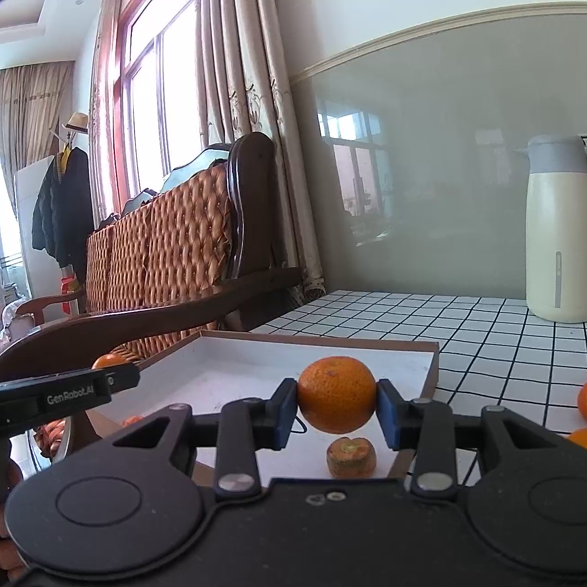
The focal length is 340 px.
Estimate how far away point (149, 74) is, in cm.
132.0
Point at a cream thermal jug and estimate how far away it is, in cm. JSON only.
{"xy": [564, 219], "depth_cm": 37.7}
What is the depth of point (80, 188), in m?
1.644
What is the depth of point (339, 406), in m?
0.120
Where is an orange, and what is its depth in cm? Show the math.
Pixel: (336, 388)
Edge pixels: (336, 356), (336, 433)
Size in pixels = 433 - 356 = 77 px
Physical size: about 3.0 cm
Depth = focal length * physical size / size in pixels = 340 * 3.0 / 77 = 13.2 cm
